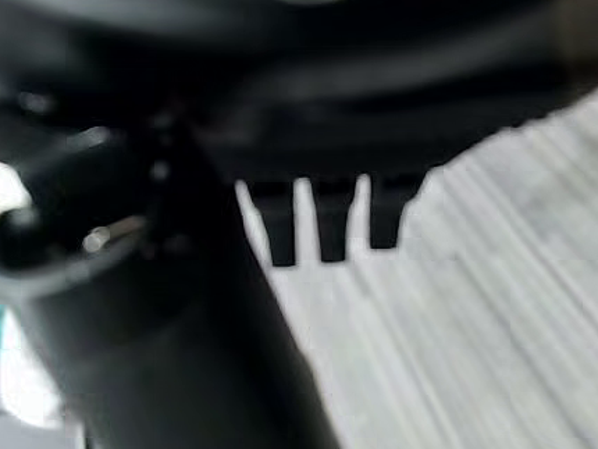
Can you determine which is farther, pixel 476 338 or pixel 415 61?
pixel 476 338

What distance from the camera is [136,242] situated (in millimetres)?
62

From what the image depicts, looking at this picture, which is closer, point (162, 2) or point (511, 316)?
point (162, 2)

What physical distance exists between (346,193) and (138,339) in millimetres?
80

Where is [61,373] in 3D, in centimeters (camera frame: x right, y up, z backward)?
(-3.5, -2.2, -6.5)

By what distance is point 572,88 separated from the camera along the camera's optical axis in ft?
0.210

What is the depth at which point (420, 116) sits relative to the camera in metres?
0.069

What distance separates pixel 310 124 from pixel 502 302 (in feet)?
2.603

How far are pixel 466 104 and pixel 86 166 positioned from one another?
6.0 centimetres

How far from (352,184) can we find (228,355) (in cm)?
7.2

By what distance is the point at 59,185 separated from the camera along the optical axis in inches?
2.68

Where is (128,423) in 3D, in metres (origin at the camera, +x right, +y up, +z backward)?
(-0.026, -0.031, -0.065)

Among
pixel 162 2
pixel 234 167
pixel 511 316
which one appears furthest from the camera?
pixel 511 316

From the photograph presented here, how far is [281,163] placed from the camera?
0.081 m

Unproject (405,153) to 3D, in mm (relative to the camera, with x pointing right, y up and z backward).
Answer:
(20, 13, -77)

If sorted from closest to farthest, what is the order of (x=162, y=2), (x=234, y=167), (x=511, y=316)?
1. (x=162, y=2)
2. (x=234, y=167)
3. (x=511, y=316)

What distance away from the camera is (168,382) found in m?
0.063

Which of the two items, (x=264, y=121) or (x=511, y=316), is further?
(x=511, y=316)

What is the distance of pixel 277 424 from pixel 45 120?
60 millimetres

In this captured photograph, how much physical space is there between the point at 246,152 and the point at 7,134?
3.5cm

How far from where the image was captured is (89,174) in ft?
0.222

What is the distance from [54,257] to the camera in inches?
2.68

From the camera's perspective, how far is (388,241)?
14.7cm
